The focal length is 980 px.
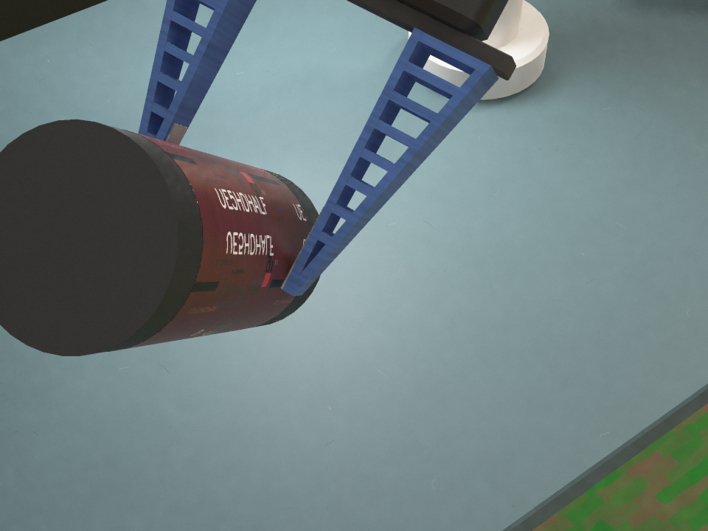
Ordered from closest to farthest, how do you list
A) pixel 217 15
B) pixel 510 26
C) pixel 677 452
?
pixel 217 15
pixel 510 26
pixel 677 452

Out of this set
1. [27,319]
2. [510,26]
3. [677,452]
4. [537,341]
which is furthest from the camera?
[677,452]

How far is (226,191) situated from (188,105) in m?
0.071

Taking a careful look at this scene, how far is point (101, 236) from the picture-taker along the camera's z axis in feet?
0.806

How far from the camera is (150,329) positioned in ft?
0.822

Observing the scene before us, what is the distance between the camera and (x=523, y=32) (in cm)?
80.5

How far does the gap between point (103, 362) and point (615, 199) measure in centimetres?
38.6

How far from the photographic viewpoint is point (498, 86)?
78.9 cm

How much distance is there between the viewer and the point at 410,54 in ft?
1.013

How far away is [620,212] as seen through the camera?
2.358ft

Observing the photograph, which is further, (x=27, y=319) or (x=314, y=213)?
(x=314, y=213)

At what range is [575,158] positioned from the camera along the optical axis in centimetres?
75.7

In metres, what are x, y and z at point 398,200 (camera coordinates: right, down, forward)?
(0.033, -0.049, 0.731)

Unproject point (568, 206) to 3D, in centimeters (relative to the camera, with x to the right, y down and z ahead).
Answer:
(15.9, -4.4, 72.3)

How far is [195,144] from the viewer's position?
77.5cm

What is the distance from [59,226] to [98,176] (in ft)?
0.055

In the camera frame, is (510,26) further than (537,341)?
Yes

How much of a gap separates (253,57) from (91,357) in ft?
1.075

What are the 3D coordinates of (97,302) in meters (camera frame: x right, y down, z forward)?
(-0.065, 0.009, 0.246)

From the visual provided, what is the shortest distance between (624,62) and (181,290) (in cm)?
66.9

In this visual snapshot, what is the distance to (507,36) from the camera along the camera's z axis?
788 mm

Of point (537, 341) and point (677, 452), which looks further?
point (677, 452)

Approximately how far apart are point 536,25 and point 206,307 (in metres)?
0.609
